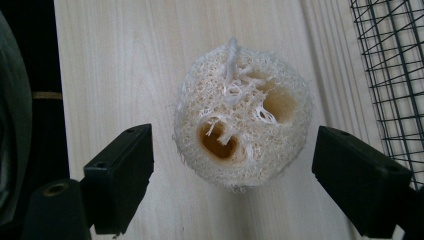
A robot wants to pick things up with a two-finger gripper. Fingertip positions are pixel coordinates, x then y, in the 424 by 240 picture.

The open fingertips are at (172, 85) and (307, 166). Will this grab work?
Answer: Yes

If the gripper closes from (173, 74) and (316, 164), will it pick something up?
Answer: Yes

